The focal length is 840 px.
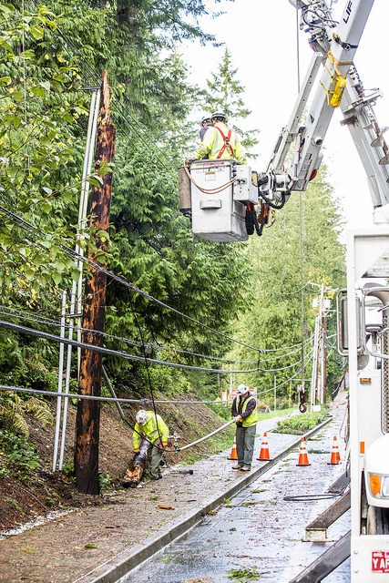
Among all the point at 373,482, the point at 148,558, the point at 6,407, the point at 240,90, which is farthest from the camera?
the point at 240,90

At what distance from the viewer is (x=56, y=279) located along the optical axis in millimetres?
7512

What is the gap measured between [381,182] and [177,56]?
2268cm

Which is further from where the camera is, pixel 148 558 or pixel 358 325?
pixel 148 558

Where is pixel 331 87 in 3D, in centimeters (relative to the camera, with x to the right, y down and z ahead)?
(178, -265, 1095)

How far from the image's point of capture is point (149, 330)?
1923 cm

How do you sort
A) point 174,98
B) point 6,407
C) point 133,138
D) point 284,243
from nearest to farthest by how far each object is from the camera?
point 6,407, point 133,138, point 174,98, point 284,243

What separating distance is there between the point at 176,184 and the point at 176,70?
8.33 meters

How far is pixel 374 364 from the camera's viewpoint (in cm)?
1077

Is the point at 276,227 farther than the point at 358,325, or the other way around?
the point at 276,227

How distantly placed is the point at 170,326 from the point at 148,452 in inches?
143

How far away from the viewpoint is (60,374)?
13.1m

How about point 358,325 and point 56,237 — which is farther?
point 56,237

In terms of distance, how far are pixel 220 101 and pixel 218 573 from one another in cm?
3918

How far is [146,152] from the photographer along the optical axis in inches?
736

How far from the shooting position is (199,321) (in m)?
19.3

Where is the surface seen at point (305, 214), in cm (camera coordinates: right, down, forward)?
(865, -599, 6544)

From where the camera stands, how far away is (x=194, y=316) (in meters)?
18.9

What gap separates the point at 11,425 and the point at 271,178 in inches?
230

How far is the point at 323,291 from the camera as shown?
5294 centimetres

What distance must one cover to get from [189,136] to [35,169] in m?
39.2

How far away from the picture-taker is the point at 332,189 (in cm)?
7000

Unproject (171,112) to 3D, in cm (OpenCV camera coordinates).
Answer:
(-77, -609, 2859)
